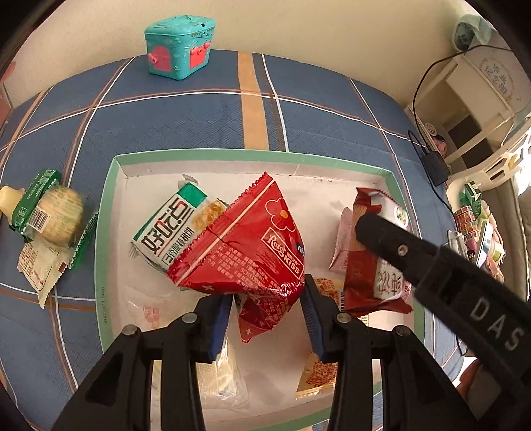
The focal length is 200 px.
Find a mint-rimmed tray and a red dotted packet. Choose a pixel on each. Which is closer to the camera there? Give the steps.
Mint-rimmed tray: pixel (318, 186), depth ~ 20.1 cm
Red dotted packet: pixel (249, 253), depth ~ 8.6 cm
Comparison: 8.6 < 20.1
Answer: red dotted packet
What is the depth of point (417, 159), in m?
0.302
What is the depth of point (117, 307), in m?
0.118
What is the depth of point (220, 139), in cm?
18.6
